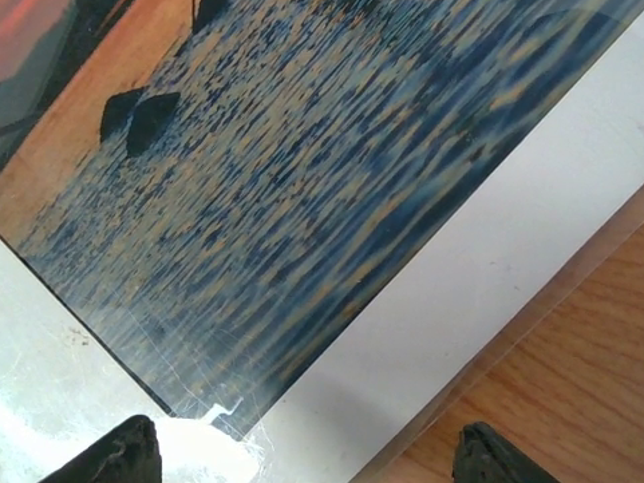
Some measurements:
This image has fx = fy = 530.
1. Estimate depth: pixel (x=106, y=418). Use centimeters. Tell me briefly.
Pixel (x=106, y=418) lies at roughly 13.3 cm from the camera.
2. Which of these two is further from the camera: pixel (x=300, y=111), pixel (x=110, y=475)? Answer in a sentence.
In terms of distance to the camera, between pixel (x=300, y=111) and pixel (x=110, y=475) the larger belongs to pixel (x=300, y=111).
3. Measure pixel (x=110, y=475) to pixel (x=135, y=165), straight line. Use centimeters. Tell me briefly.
The distance separating pixel (x=110, y=475) and pixel (x=135, y=165) is roughly 8.2 cm.
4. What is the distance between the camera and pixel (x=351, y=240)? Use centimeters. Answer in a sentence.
The estimated depth of pixel (x=351, y=240) from the camera is 12.3 cm.
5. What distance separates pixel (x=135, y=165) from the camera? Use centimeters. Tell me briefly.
The distance between the lens and pixel (x=135, y=165) is 13.1 cm.
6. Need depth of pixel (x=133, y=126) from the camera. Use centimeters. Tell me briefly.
The camera's distance to pixel (x=133, y=126) comes out to 13.2 cm.
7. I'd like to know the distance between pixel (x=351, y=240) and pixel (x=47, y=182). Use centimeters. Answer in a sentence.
A straight line from pixel (x=351, y=240) to pixel (x=47, y=182) would be 8.2 cm long.
